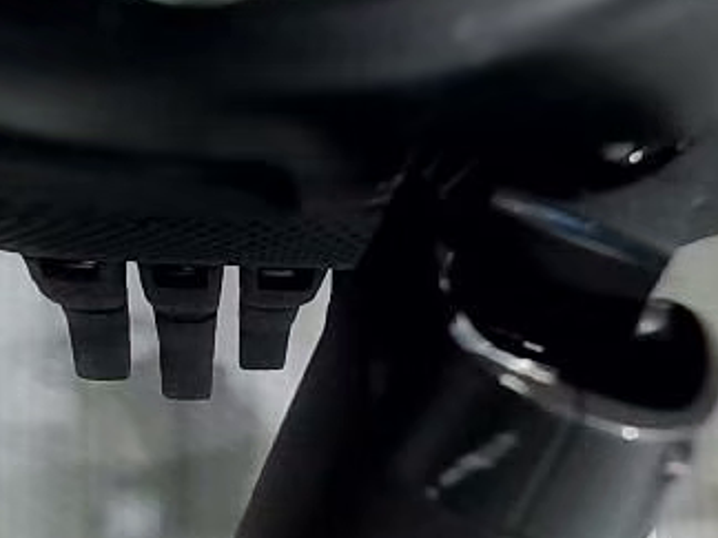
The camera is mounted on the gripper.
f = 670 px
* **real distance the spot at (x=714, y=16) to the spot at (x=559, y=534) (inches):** 1.7
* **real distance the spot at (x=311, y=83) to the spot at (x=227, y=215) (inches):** 0.9
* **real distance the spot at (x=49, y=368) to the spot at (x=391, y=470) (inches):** 22.4
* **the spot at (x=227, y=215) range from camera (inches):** 2.9
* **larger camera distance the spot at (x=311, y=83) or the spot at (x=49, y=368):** spot at (x=49, y=368)
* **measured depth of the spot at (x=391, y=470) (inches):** 2.4
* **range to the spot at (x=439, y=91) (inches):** 2.2
